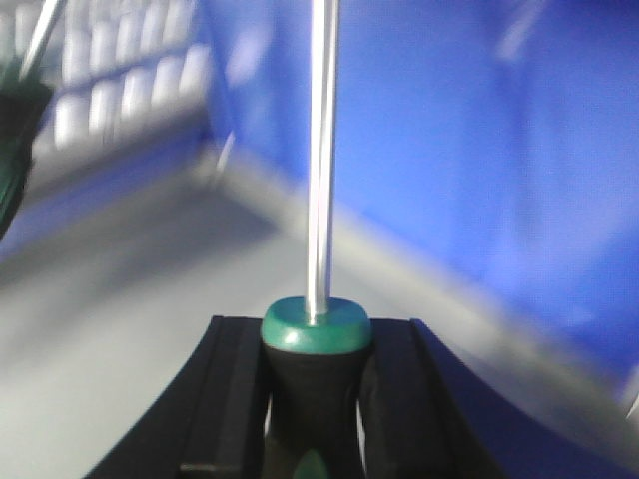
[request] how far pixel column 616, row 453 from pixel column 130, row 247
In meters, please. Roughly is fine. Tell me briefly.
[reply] They're about 0.27 meters apart.
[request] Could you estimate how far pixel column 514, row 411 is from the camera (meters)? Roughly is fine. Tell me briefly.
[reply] Pixel column 514, row 411 sits about 0.08 meters away.
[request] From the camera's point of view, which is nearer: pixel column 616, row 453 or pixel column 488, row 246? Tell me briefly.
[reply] That would be pixel column 616, row 453.
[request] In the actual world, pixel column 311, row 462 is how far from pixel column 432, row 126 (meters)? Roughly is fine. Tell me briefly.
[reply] 0.17 meters
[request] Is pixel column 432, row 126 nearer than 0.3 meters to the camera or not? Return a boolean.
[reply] True
